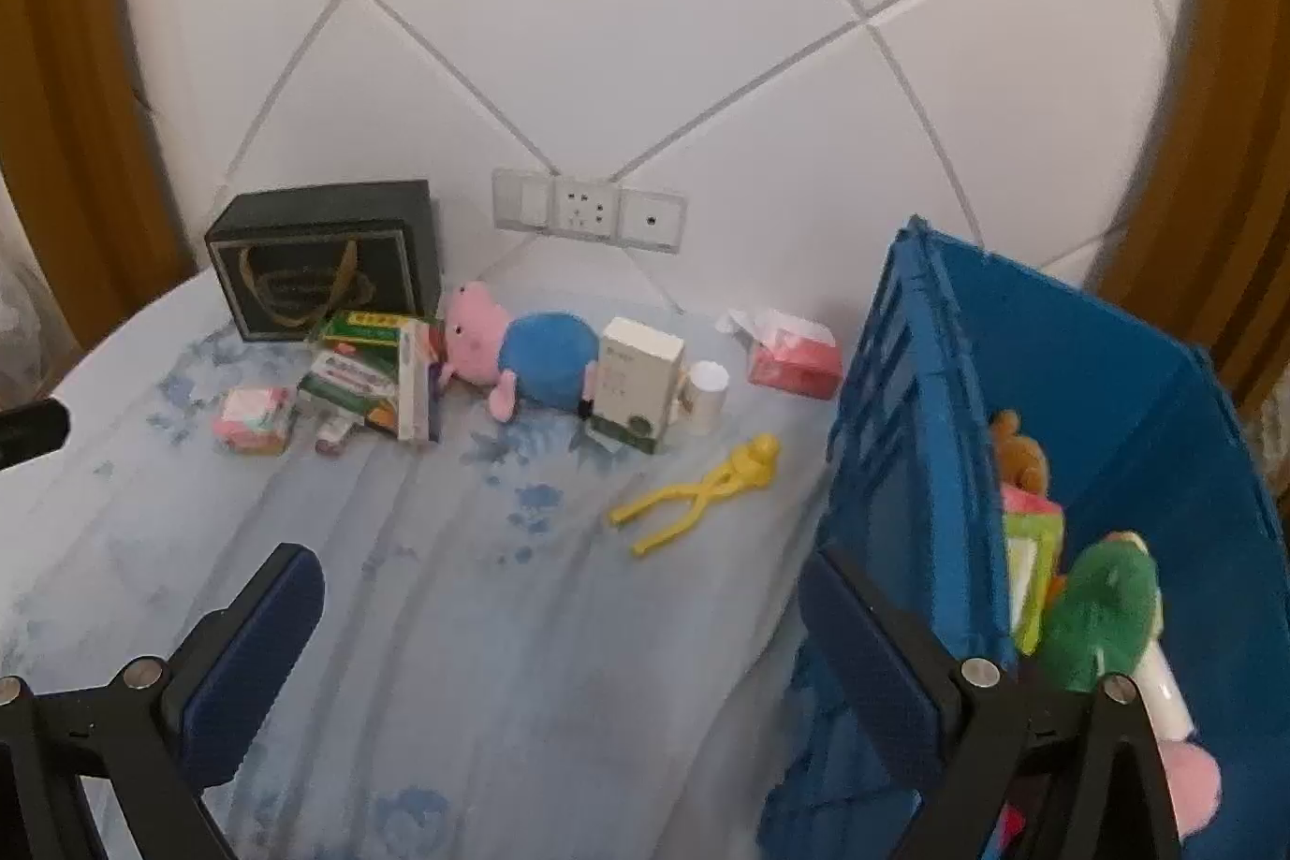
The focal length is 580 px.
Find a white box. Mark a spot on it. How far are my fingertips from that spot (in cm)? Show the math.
Where the fingertips would meet: at (566, 540), depth: about 12.9 cm
White box: at (637, 376), depth: about 55.5 cm
Ahead = object depth - fingertip depth = 55.5 - 12.9 = 42.6 cm
Right of the fingertips: about 7.2 cm
Down from the fingertips: about -4.1 cm
Straight-line distance = sqrt(ahead^2 + right^2 + down^2) = sqrt(42.6^2 + 7.2^2 + (-4.1)^2) = 43.4 cm
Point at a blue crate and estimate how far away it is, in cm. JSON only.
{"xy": [1028, 355], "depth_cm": 43.0}
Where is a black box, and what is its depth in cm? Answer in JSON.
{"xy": [279, 245], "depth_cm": 61.8}
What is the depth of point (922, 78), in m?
0.493
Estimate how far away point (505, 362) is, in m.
0.617
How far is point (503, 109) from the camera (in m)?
0.650
